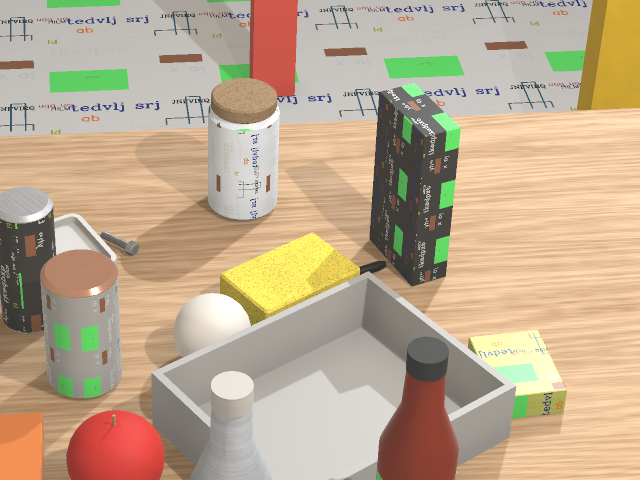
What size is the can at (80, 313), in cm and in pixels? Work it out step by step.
Physical size: about 13.3 cm
Edge pixels: (77, 249), (86, 398)
Apparent size = sqrt((86 - 77)^2 + (398 - 249)^2) = 149 px
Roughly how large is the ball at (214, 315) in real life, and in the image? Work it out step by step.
Physical size: about 6.4 cm
Edge pixels: (173, 334), (239, 304)
Apparent size = sqrt((239 - 173)^2 + (334 - 304)^2) = 72 px
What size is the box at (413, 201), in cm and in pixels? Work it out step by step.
Physical size: about 18.7 cm
Edge pixels: (408, 282), (421, 90)
Apparent size = sqrt((421 - 408)^2 + (282 - 90)^2) = 192 px
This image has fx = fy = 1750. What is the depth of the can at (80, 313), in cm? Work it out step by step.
Depth = focal length * physical size / apparent size = 1750 * 13.3 / 149 = 156.2 cm
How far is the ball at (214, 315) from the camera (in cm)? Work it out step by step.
Depth = focal length * physical size / apparent size = 1750 * 6.4 / 72 = 155.6 cm
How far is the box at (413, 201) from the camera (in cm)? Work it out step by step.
Depth = focal length * physical size / apparent size = 1750 * 18.7 / 192 = 170.4 cm
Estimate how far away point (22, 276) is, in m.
1.57
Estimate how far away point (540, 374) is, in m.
1.55
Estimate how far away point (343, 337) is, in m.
1.62
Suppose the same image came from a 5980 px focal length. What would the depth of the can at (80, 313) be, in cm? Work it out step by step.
Depth = focal length * physical size / apparent size = 5980 * 13.3 / 149 = 533.8 cm
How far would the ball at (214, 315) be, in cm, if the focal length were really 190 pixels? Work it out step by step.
Depth = focal length * physical size / apparent size = 190 * 6.4 / 72 = 16.9 cm
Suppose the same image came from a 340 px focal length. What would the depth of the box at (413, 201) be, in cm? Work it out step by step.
Depth = focal length * physical size / apparent size = 340 * 18.7 / 192 = 33.1 cm
